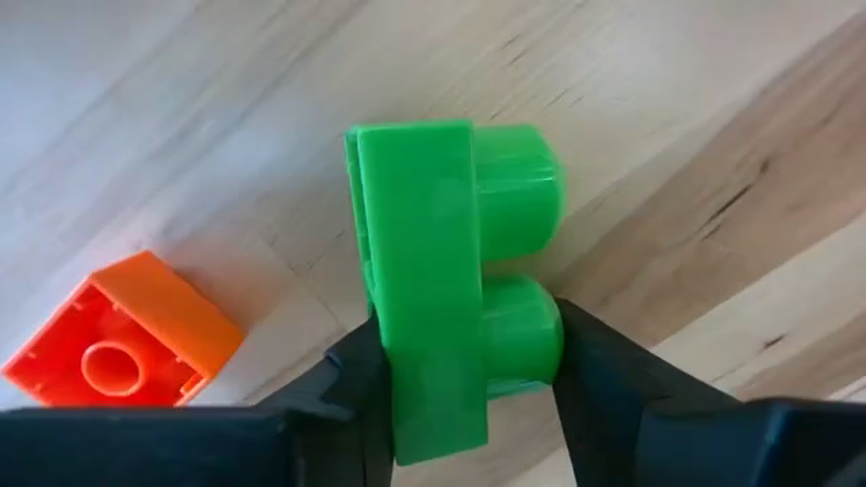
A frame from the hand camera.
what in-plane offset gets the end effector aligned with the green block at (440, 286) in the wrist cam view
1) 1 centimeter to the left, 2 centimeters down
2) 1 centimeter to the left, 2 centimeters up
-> 2
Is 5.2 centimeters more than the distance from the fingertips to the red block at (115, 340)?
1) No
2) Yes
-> 1
